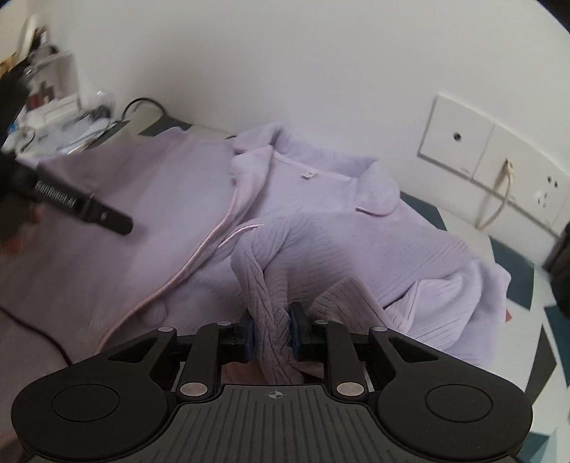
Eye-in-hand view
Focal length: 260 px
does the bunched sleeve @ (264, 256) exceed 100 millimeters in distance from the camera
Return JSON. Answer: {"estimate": true}
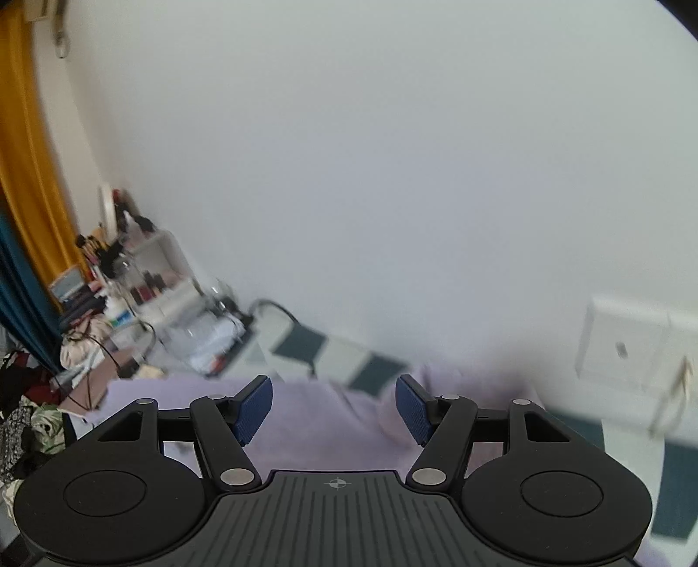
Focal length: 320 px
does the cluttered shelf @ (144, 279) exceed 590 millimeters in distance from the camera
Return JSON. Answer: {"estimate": true}
